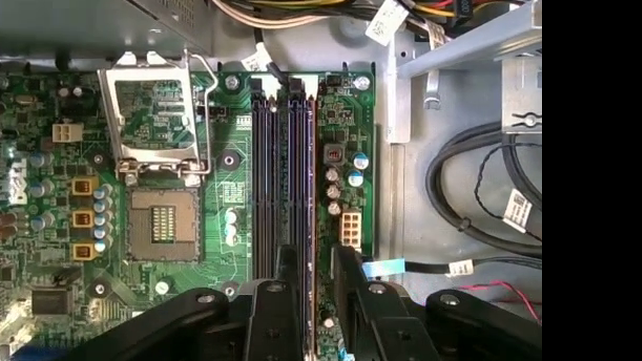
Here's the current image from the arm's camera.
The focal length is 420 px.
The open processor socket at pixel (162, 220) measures 4cm across.
